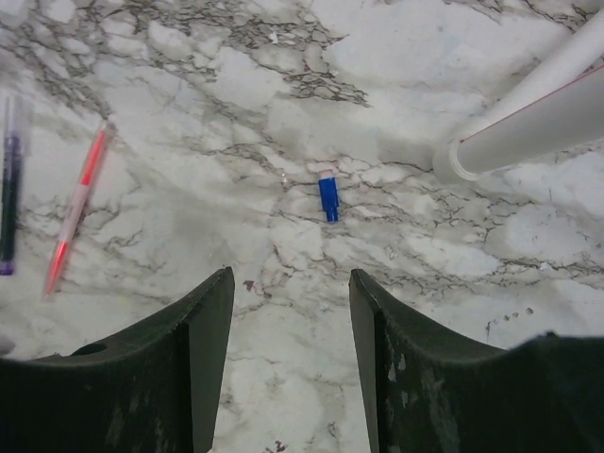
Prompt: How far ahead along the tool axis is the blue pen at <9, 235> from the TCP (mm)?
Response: about 107 mm

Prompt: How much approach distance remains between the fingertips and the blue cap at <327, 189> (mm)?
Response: about 124 mm

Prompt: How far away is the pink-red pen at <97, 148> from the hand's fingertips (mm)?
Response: about 226 mm

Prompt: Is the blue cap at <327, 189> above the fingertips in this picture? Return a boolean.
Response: true

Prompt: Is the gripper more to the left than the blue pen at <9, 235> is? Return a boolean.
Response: false

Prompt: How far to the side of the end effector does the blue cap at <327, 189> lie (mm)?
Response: 24 mm to the right

